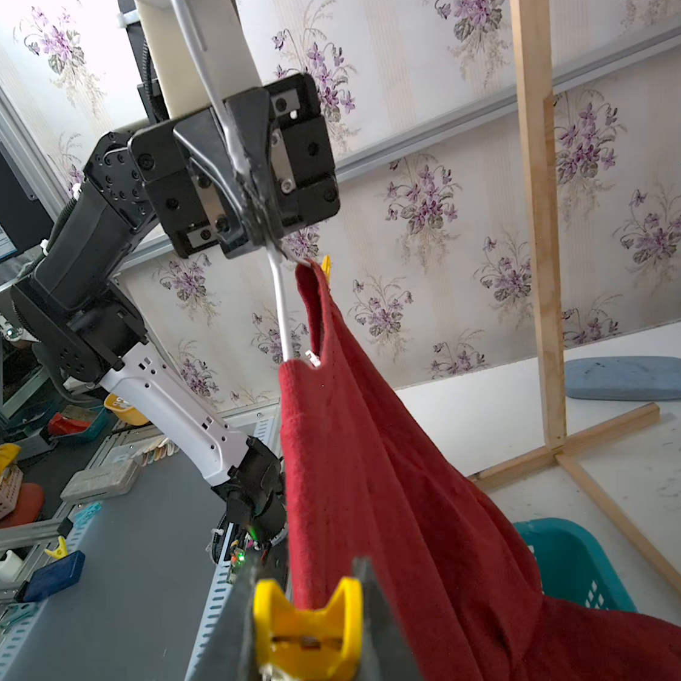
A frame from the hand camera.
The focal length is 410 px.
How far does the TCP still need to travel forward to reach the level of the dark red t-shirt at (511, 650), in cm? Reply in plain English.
Moving straight along its axis, the tool tip reaches the level of the dark red t-shirt after 10.6 cm.

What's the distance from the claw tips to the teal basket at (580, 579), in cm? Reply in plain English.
The Euclidean distance from the gripper fingertips to the teal basket at (580, 579) is 39.2 cm.

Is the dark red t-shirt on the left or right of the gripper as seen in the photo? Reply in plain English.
To line up with the dark red t-shirt, the gripper must shift right.

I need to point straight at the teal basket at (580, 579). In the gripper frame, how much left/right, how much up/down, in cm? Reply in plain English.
To line the gripper up with the teal basket at (580, 579) in its own frame, it should move 24.5 cm to the right and 24.8 cm down.

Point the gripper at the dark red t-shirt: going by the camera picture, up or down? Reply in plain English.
For pointing at the dark red t-shirt, the required shift in the wrist image is down.

